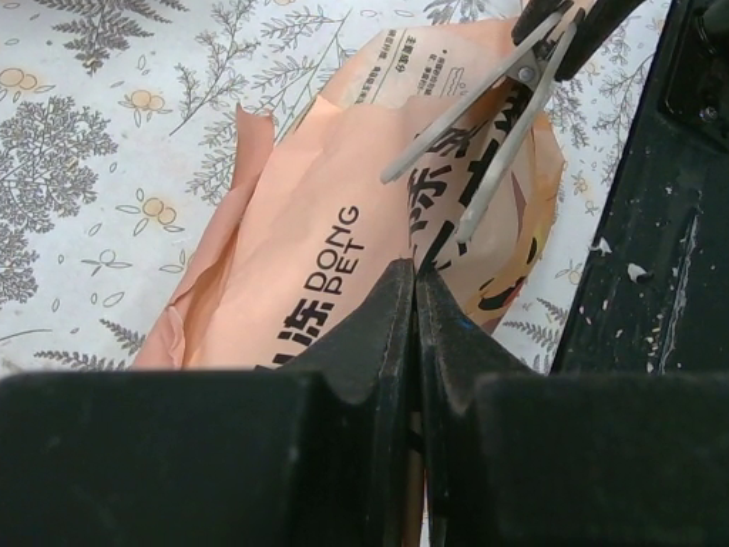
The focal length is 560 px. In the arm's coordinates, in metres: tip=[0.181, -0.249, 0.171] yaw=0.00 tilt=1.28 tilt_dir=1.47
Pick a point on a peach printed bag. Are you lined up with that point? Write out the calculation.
Peach printed bag: pixel (306, 230)
Spot straight below the gripper: (321, 352)
Error right in the picture ≈ -0.026 m
Error up in the picture ≈ 0.022 m
Picture right, in the arm's axes = (cos(yaw), sin(yaw)) = (cos(0.00), sin(0.00)) = (1.000, 0.000)
Picture up, in the arm's axes = (-sin(yaw), cos(yaw)) = (0.000, 1.000)
Move = error right × picture right + error up × picture up = -0.026 × (1.000, 0.000) + 0.022 × (0.000, 1.000) = (-0.026, 0.022) m
Goal = tip + move = (0.181, -0.249) + (-0.026, 0.022) = (0.155, -0.227) m
Length of the move = √((-0.026)² + 0.022²) = 0.034 m
Lined up (within 0.02 m)? 0.034 ≥ 0.02, so no
